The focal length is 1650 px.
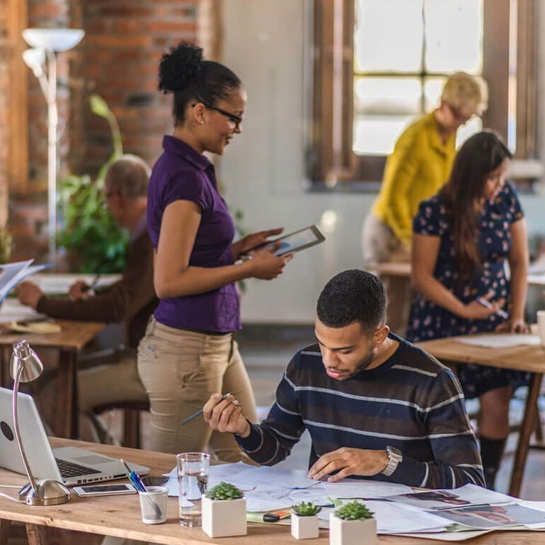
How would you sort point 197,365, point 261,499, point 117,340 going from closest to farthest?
point 261,499 < point 197,365 < point 117,340

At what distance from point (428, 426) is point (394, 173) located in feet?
17.4

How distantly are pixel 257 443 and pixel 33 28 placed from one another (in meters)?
6.57

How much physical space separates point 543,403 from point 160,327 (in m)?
4.48

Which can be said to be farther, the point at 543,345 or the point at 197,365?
the point at 543,345

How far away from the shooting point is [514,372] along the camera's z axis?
5394mm

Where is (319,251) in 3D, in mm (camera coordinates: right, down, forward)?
(312, -137, 10956)

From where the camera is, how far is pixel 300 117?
10.8 m

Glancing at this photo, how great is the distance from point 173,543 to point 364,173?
335 inches

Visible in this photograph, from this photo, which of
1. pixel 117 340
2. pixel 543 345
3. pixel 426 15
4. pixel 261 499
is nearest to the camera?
pixel 261 499

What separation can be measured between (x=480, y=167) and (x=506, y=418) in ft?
2.74

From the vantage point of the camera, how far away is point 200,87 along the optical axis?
4179mm

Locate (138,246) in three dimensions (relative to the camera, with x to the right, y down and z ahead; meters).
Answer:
(-0.44, -0.09, 5.47)

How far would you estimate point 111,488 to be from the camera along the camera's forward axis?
9.81 ft

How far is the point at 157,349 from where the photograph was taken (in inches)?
165

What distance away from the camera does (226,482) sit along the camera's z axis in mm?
2785

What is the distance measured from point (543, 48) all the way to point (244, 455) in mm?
6860

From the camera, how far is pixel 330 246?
11.0m

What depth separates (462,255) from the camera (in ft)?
18.4

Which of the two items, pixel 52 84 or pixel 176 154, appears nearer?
pixel 176 154

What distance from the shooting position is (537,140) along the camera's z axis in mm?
10936

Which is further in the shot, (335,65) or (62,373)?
(335,65)

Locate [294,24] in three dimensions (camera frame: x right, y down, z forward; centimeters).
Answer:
(14, -161, 1067)
